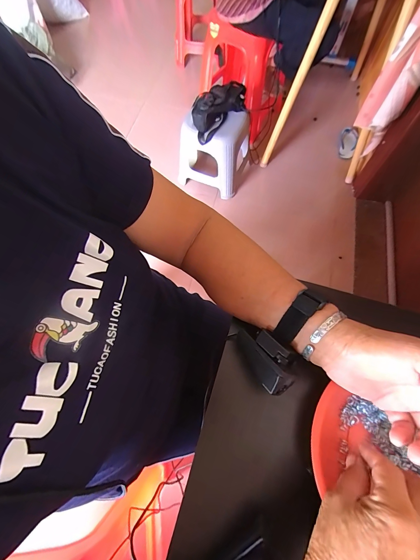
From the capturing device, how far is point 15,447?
0.550 ft

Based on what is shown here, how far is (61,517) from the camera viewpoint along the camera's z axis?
53.6 cm

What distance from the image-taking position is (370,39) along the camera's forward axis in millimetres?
1479

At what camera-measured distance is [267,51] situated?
3.621 feet

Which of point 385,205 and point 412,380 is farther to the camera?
point 385,205

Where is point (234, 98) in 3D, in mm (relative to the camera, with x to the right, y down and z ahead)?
(104, -761, 1078)

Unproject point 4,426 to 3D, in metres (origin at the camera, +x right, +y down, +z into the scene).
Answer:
(-0.132, 0.094, 0.165)

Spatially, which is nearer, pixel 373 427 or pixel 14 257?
pixel 14 257

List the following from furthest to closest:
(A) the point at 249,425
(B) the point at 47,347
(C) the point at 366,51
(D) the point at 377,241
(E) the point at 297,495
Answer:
(C) the point at 366,51 > (D) the point at 377,241 > (A) the point at 249,425 > (E) the point at 297,495 > (B) the point at 47,347

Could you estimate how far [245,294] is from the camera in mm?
282

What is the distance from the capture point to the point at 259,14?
3.281 feet

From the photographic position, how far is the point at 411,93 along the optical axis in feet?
2.95

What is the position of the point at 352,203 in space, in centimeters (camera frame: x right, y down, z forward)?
(77.5, -41.4, 139.8)

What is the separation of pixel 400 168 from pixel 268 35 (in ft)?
2.68

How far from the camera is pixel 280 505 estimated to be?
25.5 cm

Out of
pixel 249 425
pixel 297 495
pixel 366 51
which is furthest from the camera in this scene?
pixel 366 51

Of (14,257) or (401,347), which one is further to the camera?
(401,347)

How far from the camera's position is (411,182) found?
1224 millimetres

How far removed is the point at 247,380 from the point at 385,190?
1.42 m

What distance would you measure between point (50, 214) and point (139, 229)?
0.10 metres

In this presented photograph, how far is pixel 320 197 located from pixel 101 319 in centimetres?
161.8

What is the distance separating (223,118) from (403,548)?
129.2cm

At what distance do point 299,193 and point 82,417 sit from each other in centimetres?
171.5
